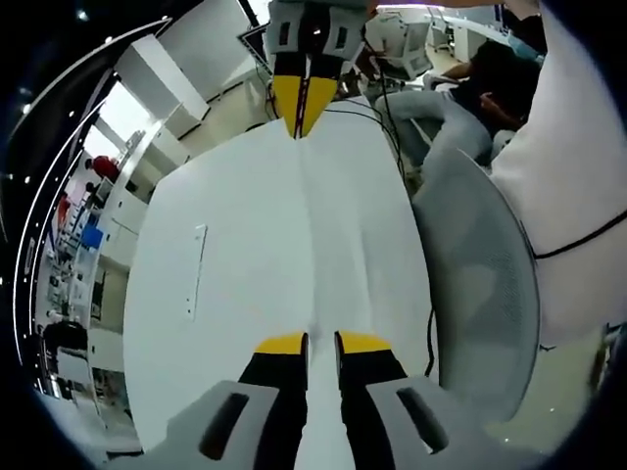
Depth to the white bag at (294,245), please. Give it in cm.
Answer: Estimated at 45.8 cm.
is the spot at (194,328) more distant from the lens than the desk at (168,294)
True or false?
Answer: false
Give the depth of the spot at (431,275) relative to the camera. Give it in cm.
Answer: Approximately 35.7 cm.
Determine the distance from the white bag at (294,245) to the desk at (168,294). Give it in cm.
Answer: It's about 48.1 cm.
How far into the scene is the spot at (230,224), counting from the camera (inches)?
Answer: 21.8 in from the camera.
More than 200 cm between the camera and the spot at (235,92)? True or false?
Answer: true
